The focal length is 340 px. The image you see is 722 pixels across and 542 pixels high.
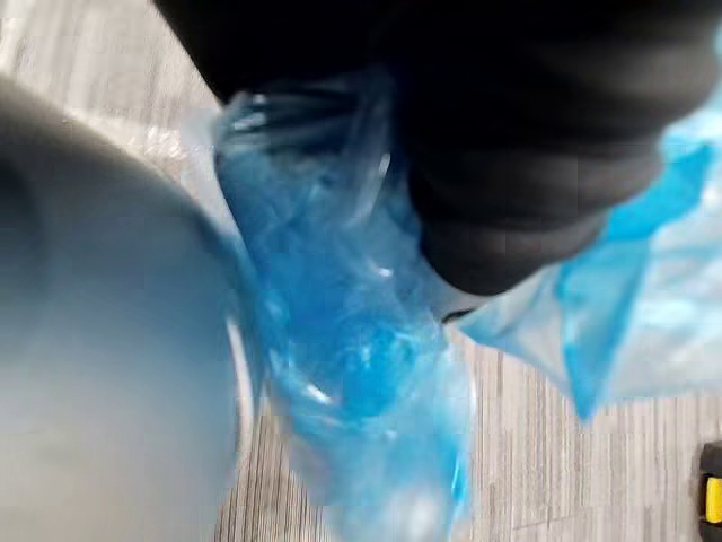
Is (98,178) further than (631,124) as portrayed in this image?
Yes

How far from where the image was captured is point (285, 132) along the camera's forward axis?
7.2 centimetres

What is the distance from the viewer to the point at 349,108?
0.063 m

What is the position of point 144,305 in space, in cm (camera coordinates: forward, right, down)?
(13.0, -8.7, 0.9)

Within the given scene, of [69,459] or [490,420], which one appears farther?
[490,420]

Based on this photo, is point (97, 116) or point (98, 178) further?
point (97, 116)

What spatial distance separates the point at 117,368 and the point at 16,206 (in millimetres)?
80

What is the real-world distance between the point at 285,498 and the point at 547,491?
0.588 meters

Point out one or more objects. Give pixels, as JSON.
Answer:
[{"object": "crumpled blue bag", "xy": [351, 373]}]

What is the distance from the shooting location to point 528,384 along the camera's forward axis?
750 mm

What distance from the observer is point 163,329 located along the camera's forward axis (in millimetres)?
135

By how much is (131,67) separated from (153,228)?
47.8cm

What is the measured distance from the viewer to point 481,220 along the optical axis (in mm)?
61

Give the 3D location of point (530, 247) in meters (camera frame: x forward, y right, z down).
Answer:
(0.061, 0.029, -0.006)

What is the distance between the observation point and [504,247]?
6.2 cm

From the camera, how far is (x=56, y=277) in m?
0.110

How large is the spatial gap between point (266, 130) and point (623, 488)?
46.04 inches

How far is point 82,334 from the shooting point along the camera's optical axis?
129 mm
